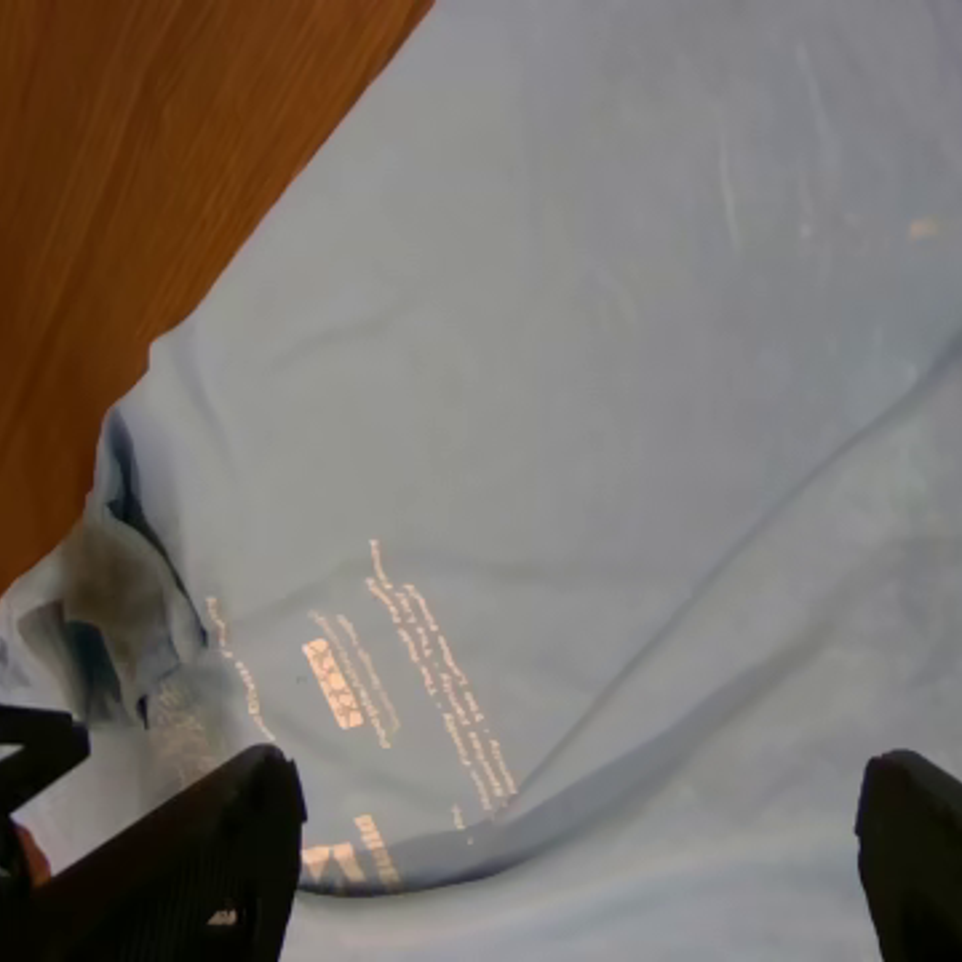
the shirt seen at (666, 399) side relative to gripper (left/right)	right
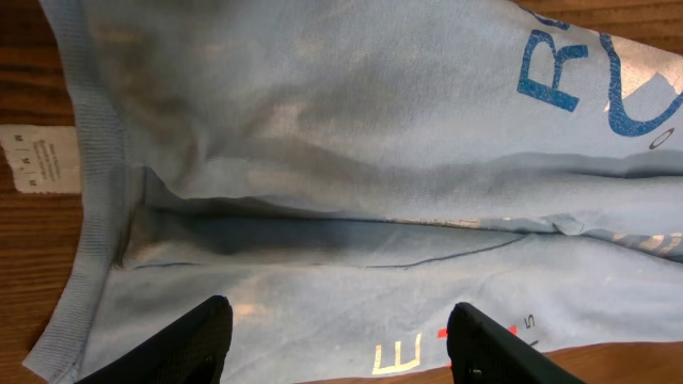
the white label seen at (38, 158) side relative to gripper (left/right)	left
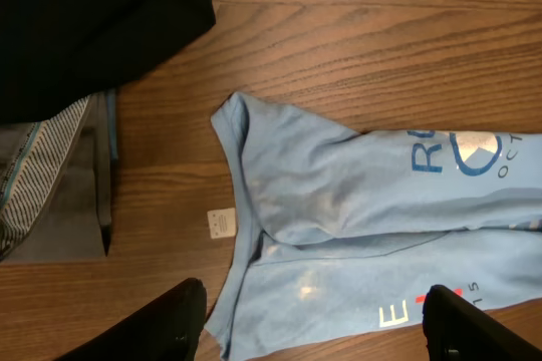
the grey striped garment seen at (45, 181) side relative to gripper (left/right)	left
